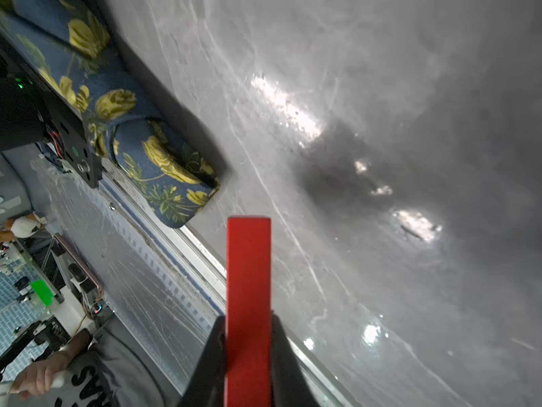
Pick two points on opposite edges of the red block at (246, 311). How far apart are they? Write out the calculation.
Actual span: about 1.4 cm
Endpoints: (226, 311), (270, 312)
Span in the image = sqrt((270 - 226)^2 + (312 - 311)^2) = 44 px
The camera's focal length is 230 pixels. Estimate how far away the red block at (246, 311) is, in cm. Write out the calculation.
Depth = focal length * actual span / span in the image = 230 * 1.4 / 44 = 7.3 cm
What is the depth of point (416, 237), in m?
0.097
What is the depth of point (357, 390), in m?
0.167
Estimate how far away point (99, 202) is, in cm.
29.9
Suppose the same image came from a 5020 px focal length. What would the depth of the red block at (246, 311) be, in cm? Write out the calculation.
Depth = focal length * actual span / span in the image = 5020 * 1.4 / 44 = 159.7 cm
